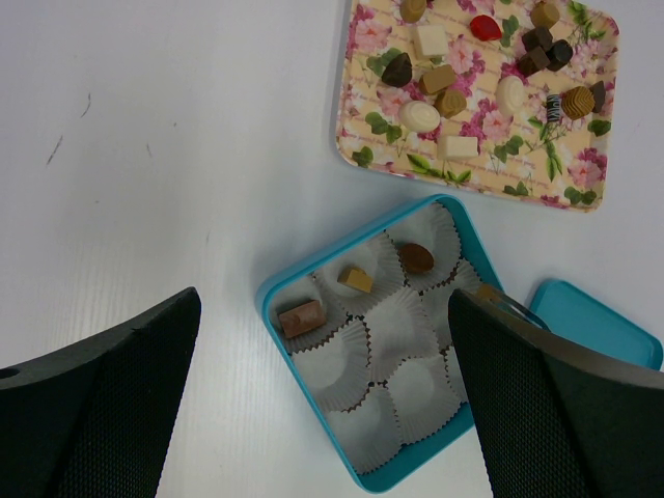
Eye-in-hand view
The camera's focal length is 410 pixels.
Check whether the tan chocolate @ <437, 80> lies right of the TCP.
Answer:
Yes.
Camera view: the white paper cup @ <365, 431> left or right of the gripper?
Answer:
Right.
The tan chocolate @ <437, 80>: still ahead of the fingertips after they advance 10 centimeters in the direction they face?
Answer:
Yes.
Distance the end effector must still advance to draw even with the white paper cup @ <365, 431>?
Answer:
2.3 centimeters.
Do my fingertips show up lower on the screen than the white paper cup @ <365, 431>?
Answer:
No.
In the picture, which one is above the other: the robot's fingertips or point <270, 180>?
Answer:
Point <270, 180>.
